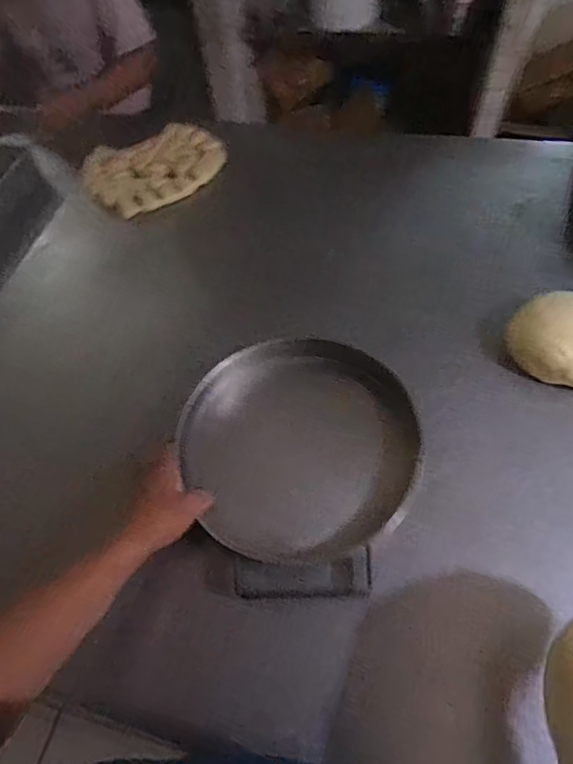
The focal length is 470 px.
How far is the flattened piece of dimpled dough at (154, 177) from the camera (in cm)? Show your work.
Edges: (84, 190), (224, 144)
Real span ~ 31.9 cm
Span in pixels = sqrt((224 - 84)**2 + (190 - 144)**2) = 147 px
Depth = focal length * real span / span in pixels = 470 * 31.9 / 147 = 102.0 cm
